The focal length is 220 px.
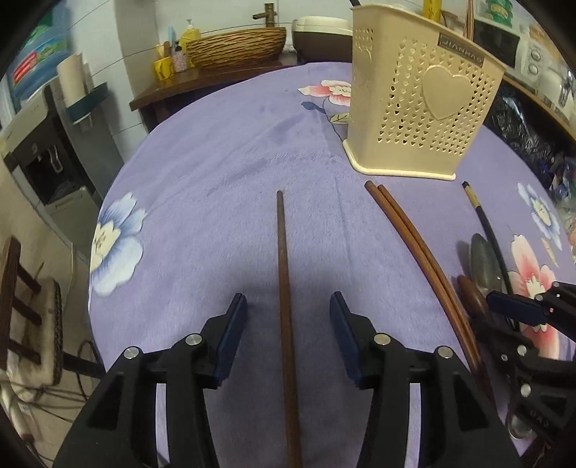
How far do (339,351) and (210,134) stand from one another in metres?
0.266

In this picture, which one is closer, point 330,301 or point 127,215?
point 330,301

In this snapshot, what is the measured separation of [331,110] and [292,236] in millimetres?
231

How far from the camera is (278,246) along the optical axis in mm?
148

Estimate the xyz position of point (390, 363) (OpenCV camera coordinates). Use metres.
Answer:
(0.034, 0.041, 0.061)

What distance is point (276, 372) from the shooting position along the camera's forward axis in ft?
0.342

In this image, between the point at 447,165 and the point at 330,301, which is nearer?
the point at 330,301

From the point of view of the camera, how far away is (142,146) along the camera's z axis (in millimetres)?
243

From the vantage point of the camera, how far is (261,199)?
173 millimetres

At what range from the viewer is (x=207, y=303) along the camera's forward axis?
0.126 meters

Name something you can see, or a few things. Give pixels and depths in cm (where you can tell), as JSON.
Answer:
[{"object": "cream perforated utensil holder", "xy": [421, 108], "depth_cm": 13.1}, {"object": "purple flowered tablecloth", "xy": [216, 162], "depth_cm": 20.4}, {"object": "single brown chopstick", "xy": [283, 259], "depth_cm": 14.3}, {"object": "wicker basket", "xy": [234, 47]}, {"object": "stool", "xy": [25, 317]}]

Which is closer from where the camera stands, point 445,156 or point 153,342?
point 153,342

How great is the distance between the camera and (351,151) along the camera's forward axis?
0.205m

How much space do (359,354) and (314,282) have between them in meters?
0.067

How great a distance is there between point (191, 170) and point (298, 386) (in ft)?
0.680

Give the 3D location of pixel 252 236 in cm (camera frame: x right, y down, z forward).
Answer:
(-2.5, -0.4, 15.3)

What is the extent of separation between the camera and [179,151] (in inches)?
8.83

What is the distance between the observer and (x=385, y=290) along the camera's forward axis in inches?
5.09
